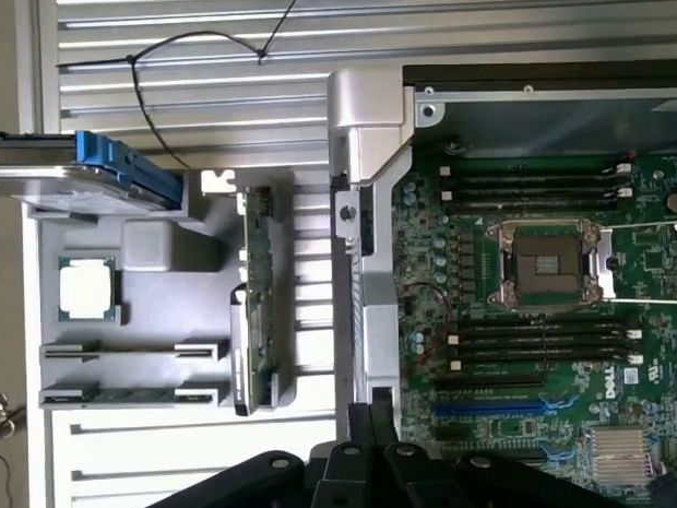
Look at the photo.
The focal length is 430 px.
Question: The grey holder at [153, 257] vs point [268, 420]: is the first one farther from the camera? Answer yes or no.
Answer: No

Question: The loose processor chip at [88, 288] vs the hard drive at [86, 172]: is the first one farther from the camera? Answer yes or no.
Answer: Yes

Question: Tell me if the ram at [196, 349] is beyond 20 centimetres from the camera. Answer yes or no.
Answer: Yes

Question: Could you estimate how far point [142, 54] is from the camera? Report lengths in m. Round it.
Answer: 0.38 metres

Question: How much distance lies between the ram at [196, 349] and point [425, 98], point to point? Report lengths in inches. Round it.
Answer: 10 inches

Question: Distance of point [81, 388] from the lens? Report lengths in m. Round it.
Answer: 0.35 metres

